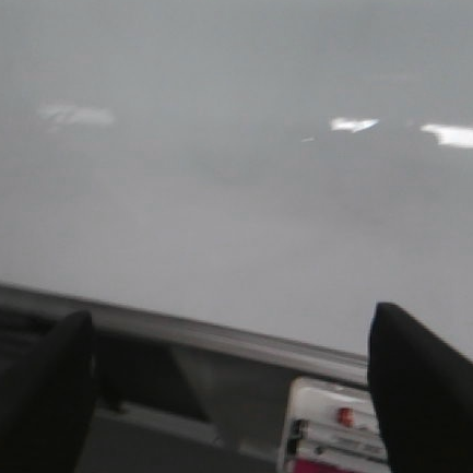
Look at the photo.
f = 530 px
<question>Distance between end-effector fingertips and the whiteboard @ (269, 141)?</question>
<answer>I'd put it at 8.2 in.</answer>
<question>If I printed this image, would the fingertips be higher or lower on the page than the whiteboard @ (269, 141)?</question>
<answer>The fingertips are lower in the image.</answer>
